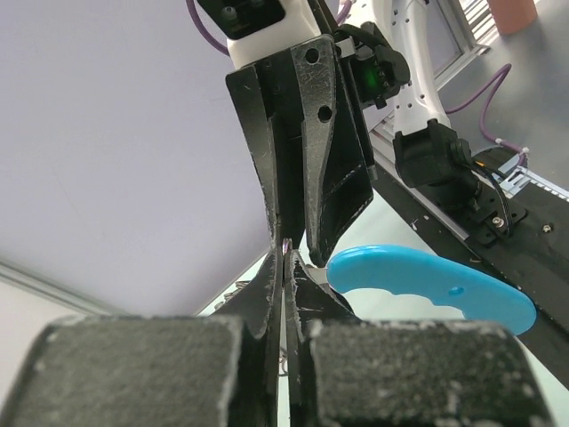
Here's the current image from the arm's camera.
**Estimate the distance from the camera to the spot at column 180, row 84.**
~644 mm.

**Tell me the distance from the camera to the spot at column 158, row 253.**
~829 mm.

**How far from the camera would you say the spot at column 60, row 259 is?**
~778 mm.

